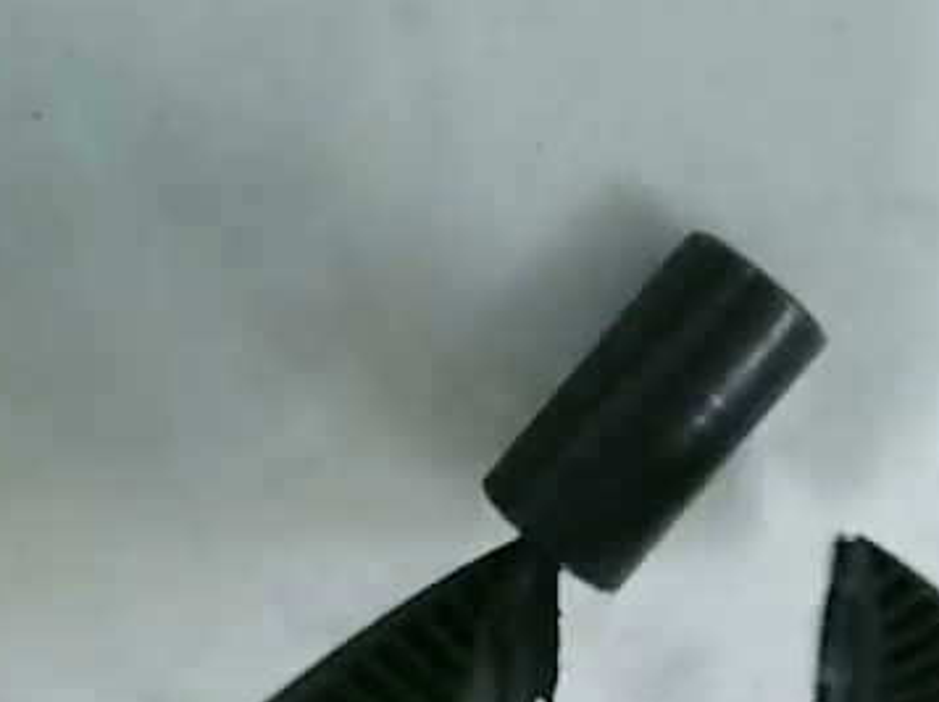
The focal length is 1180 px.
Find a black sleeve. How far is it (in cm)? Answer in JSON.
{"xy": [653, 408], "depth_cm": 11.2}
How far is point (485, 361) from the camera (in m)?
0.12
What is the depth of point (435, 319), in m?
0.12
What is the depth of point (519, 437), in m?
0.12
